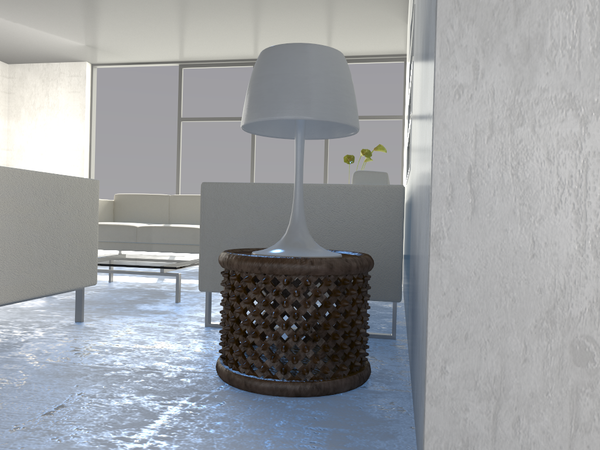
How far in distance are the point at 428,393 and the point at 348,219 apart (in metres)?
1.16

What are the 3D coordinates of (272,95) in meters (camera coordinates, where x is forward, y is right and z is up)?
(1.38, -0.07, 0.34)

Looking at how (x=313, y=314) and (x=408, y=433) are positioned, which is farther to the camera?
(x=313, y=314)

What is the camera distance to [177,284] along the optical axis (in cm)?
270

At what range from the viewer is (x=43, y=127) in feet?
23.4

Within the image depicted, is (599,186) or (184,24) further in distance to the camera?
(184,24)

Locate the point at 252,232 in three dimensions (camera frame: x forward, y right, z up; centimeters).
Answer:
(204, -19, -3)

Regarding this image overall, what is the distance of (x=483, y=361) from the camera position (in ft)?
2.71

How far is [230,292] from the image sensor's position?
1415mm

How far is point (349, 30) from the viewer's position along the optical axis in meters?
5.58

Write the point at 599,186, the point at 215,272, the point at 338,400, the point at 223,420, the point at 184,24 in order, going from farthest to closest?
1. the point at 184,24
2. the point at 215,272
3. the point at 338,400
4. the point at 223,420
5. the point at 599,186

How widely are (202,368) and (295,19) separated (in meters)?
4.56

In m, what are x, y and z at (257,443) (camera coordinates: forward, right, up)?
(1.04, -0.09, -0.44)

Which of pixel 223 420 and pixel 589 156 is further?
pixel 223 420

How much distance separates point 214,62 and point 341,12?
226 cm

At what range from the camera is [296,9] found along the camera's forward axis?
506cm

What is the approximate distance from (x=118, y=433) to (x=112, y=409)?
0.47ft

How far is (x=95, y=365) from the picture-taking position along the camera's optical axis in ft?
5.06

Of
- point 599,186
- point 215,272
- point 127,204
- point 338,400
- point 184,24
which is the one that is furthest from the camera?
point 184,24

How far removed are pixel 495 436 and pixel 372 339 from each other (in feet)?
3.82

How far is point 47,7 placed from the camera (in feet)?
17.0

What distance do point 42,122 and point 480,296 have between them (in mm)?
7515

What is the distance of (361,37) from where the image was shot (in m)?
5.78
